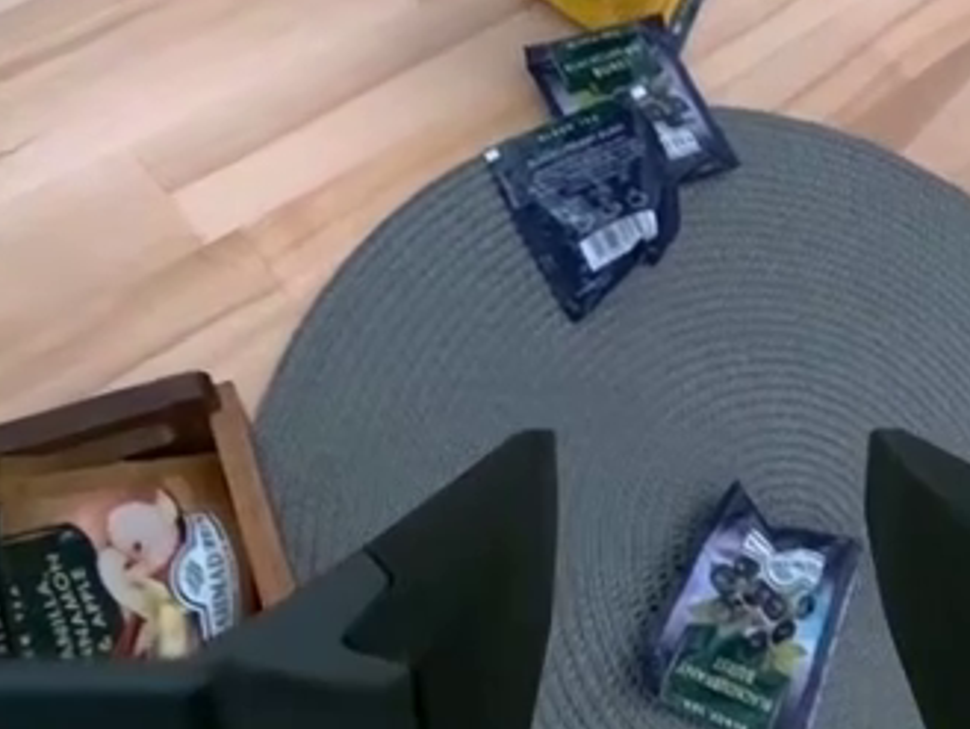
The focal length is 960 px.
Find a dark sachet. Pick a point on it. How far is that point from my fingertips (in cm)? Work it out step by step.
Where the fingertips would meet: at (717, 480), depth ~ 11.0 cm
Dark sachet: at (744, 644), depth ~ 31.3 cm
Ahead = object depth - fingertip depth = 31.3 - 11.0 = 20.3 cm
Right of the fingertips ~ 2.8 cm
Down from the fingertips ~ 9.0 cm
Straight-line distance = sqrt(ahead**2 + right**2 + down**2) = sqrt(20.3**2 + 2.8**2 + 9.0**2) = 22.4 cm
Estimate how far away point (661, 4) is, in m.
0.413
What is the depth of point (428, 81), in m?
0.373
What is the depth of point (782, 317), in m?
0.375
